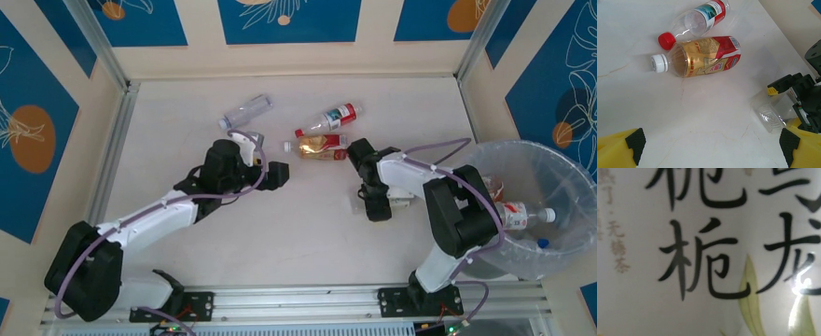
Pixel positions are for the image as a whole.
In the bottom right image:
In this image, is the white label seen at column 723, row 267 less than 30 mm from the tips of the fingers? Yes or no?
No.
